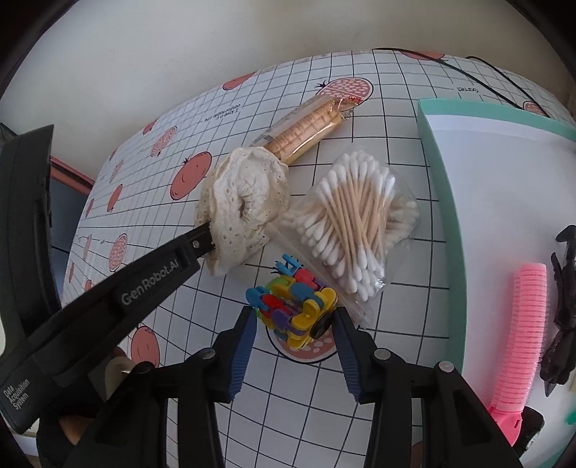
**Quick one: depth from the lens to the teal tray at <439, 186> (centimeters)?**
approx. 11.1 cm

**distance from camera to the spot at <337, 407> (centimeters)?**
approx. 11.0 cm

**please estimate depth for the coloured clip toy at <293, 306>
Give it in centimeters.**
approx. 11.0 cm

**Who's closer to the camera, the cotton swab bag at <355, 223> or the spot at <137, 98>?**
the cotton swab bag at <355, 223>

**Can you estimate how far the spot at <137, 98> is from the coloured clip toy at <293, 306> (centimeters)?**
approx. 67.8 cm

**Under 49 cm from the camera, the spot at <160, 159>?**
yes

